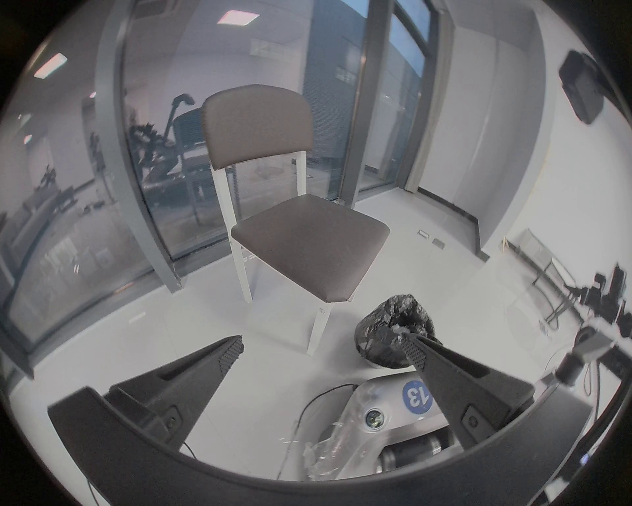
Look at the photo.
Query: Report the point-to-point distance between the point at (357, 205) and the point at (429, 229). (Unit: metres) No need to be exact.
Result: 0.8 metres
Query: which of the point at (252, 369) and the point at (449, 234) does the camera see from farther away
Result: the point at (449, 234)
Query: Estimate how far from the lens the point at (217, 236) is. (Unit: metres) No need to be exact.
Result: 0.9 metres
Query: How far does the camera sit from the point at (357, 205)? (Unit: metres) No need to be exact.
Result: 1.7 metres
Query: How far off is the point at (448, 174) from whoever took this picture? (Unit: metres) No need to be exact.
Result: 2.0 metres
